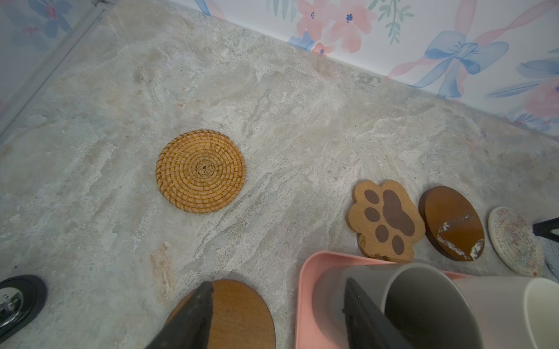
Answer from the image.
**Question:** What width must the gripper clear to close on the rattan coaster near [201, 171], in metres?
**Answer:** Approximately 0.103 metres

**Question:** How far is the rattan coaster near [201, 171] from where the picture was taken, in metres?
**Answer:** Approximately 0.243 metres

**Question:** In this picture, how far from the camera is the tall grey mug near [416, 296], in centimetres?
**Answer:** Approximately 17.2 centimetres

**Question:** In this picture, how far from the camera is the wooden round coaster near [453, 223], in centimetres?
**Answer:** Approximately 29.5 centimetres

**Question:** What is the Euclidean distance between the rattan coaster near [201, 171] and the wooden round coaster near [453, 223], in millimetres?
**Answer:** Approximately 371 millimetres

